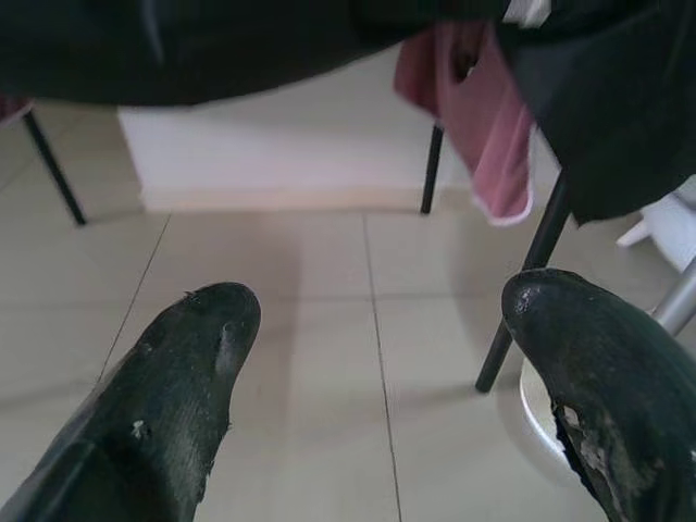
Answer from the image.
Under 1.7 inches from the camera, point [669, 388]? Nope
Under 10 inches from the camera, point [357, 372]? Nope
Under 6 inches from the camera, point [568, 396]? Yep
